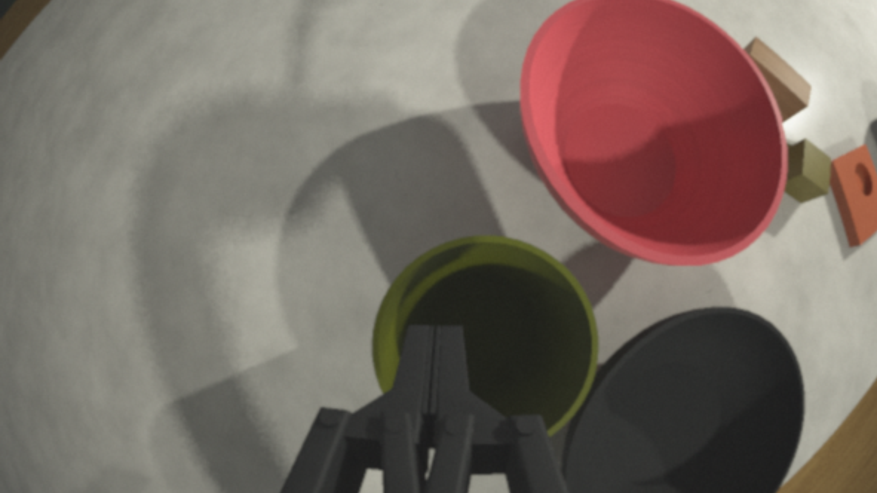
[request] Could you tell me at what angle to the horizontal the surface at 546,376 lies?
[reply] 88°
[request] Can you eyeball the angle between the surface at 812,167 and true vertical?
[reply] 90°
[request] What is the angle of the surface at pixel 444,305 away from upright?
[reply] 90°
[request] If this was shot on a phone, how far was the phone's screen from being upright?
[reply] 81°
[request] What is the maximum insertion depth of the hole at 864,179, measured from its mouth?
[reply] 1 cm
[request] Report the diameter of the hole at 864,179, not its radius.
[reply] 4 cm
